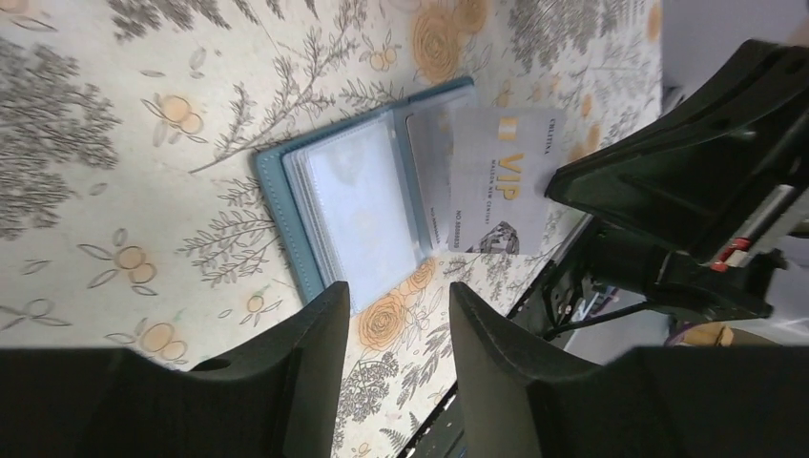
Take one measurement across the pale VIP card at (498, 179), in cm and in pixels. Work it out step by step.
Physical size: about 5.1 cm
Edge pixels: (450, 178), (548, 182)
Apparent size = sqrt((548 - 450)^2 + (182 - 178)^2) = 98 px
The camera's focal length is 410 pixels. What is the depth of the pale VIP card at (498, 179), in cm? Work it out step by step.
Distance = focal length * physical size / apparent size = 410 * 5.1 / 98 = 21.3 cm
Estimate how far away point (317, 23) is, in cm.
19.2
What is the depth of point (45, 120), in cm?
13.5
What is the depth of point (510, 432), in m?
0.064
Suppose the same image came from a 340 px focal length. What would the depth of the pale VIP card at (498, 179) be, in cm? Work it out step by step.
Distance = focal length * physical size / apparent size = 340 * 5.1 / 98 = 17.7 cm
